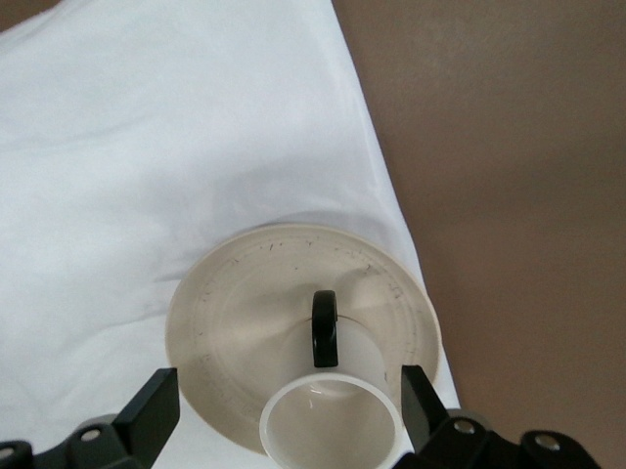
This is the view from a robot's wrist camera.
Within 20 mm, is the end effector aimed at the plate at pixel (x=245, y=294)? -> no
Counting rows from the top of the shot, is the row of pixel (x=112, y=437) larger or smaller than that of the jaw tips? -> larger
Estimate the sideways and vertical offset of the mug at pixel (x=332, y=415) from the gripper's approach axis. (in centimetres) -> right: 2.7 cm and down: 11.3 cm
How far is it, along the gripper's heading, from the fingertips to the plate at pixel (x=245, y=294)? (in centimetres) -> 15.7 cm
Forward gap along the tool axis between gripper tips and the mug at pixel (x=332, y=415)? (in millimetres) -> 149 mm
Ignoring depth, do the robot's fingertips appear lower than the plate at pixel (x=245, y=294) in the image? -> yes
